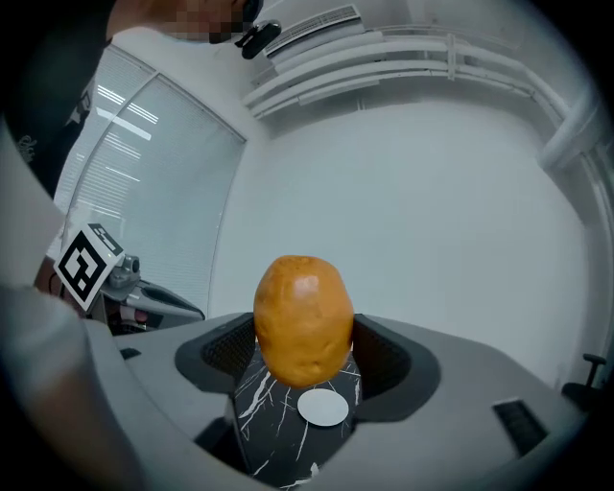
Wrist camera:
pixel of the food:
(x=303, y=319)
